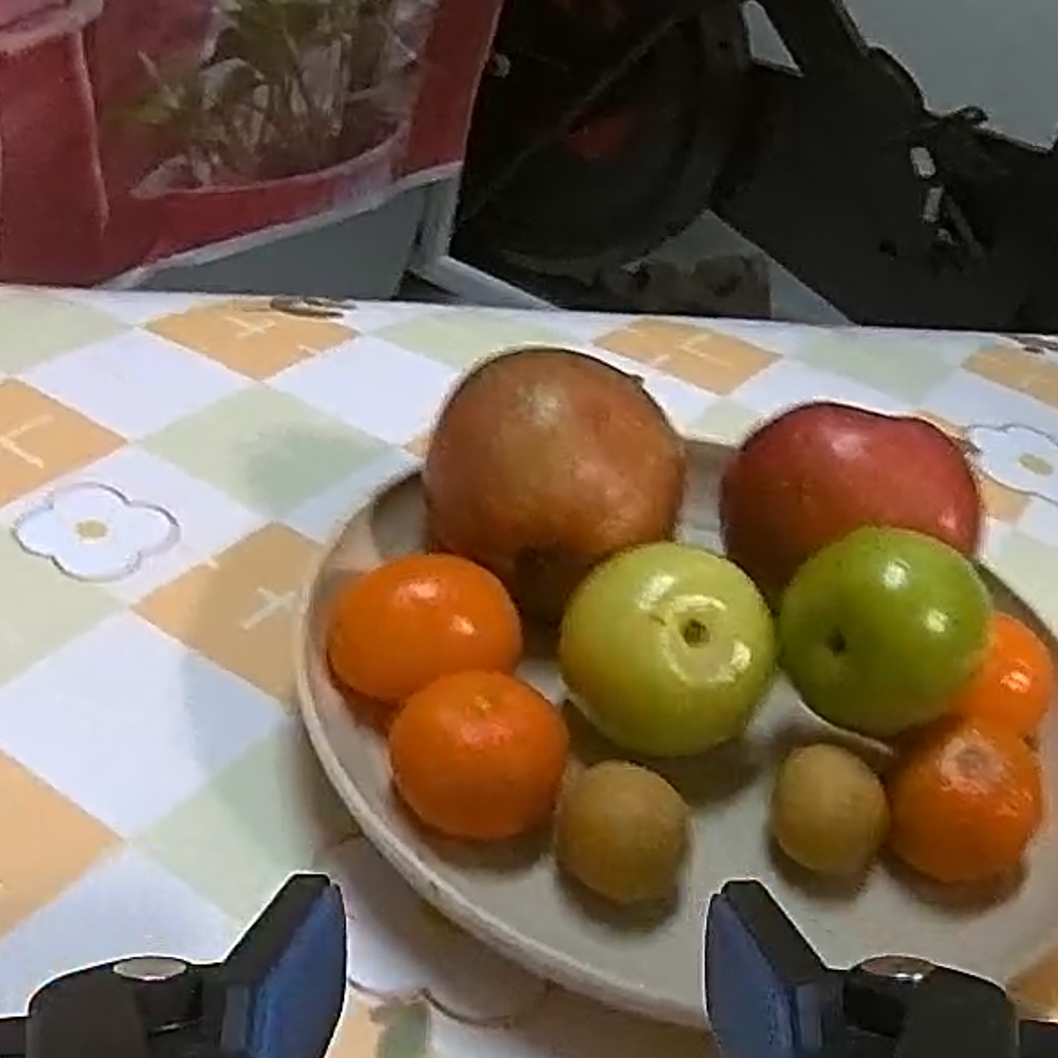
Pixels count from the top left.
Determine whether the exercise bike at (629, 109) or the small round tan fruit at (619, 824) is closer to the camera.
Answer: The small round tan fruit.
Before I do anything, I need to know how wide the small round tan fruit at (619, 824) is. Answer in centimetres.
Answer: About 2.6 centimetres.
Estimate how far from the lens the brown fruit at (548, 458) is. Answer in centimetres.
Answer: About 30.7 centimetres.
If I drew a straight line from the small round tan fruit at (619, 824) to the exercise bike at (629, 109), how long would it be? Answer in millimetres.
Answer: About 1205 millimetres.
